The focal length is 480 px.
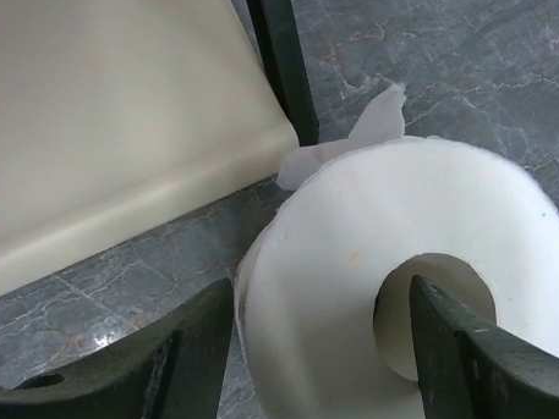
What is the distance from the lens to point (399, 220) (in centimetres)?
13.3

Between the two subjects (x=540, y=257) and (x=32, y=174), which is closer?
(x=540, y=257)

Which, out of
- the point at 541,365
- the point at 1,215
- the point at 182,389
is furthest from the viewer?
the point at 1,215

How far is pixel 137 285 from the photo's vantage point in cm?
23.6

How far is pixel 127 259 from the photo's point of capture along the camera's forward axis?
23.7cm

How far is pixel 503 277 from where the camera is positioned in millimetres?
134

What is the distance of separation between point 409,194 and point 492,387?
69 mm

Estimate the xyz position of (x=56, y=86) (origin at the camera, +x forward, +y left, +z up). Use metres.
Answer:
(0.220, 0.096, 0.053)

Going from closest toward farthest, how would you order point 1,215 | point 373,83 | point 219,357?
1. point 219,357
2. point 1,215
3. point 373,83

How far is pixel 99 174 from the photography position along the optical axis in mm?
216

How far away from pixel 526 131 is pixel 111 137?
0.22 meters

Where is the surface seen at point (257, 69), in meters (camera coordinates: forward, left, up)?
(0.230, 0.010, 0.066)

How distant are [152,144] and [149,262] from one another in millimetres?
58

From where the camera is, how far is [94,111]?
0.22m

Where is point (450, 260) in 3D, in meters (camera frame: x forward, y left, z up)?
(0.135, -0.050, -0.015)

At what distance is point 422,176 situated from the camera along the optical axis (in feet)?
0.44

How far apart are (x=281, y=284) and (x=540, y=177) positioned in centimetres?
20.9

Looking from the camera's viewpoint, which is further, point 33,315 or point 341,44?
point 341,44

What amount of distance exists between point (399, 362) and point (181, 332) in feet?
0.21

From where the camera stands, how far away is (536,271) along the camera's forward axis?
135mm

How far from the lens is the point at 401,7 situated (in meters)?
0.27

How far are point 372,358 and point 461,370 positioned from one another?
4.2 cm

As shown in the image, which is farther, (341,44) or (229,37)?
(341,44)
